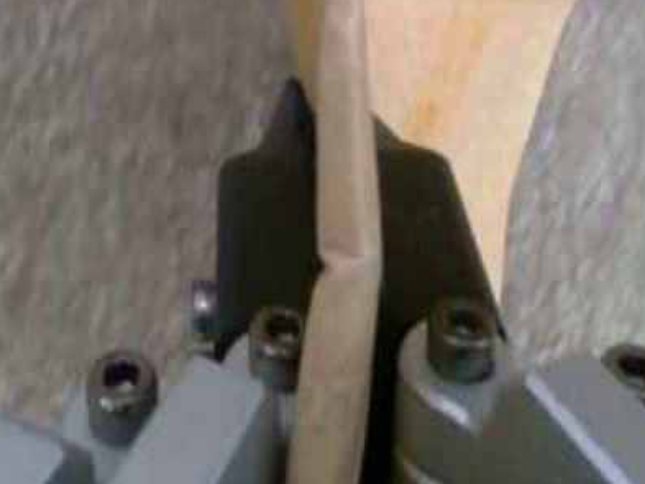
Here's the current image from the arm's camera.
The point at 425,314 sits 108 millimeters from the camera.
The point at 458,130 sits 163 millimeters from the camera.
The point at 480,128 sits 168 millimeters from the camera.
